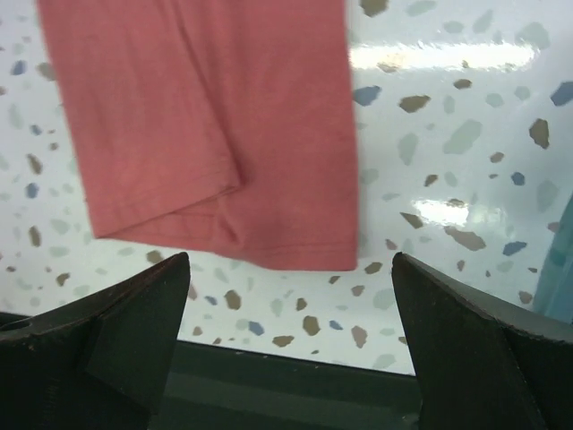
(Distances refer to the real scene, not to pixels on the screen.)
Estimate the distance that separates the point at (197, 41) and the point at (519, 329). A rough figure will do. Around 26 centimetres.
What distance separates the point at (234, 373) from the camera? A rough figure will do. Around 32 centimetres.
What is the distance between the camera and the point at (519, 329)? A rough figure will do. Around 7 centimetres.
The point at (463, 308) is how far from the camera? A rough figure will do. Around 9 centimetres.
Tell me: the point at (197, 41) or the point at (121, 383), which is nearer the camera? The point at (121, 383).
How much distance lies between the point at (463, 308) and the point at (121, 383), point to point? A rough figure will do. Around 9 centimetres.
